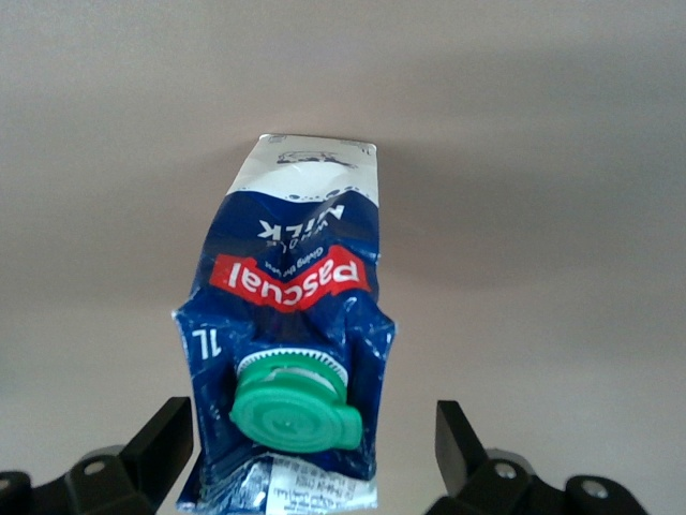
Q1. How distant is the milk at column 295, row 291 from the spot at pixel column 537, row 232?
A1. Somewhere around 22.6cm.

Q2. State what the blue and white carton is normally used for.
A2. It is normally used to hold and pour milk.

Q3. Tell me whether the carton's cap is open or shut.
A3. The cap is shut.

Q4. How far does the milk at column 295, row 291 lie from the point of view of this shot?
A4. That's 12.9cm.

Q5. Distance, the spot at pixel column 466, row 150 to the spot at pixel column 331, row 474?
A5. Close to 21.1cm.

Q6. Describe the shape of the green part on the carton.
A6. It is round, with a small tab sticking out at one side.

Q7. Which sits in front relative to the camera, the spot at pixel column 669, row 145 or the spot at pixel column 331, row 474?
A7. Going with the spot at pixel column 331, row 474.

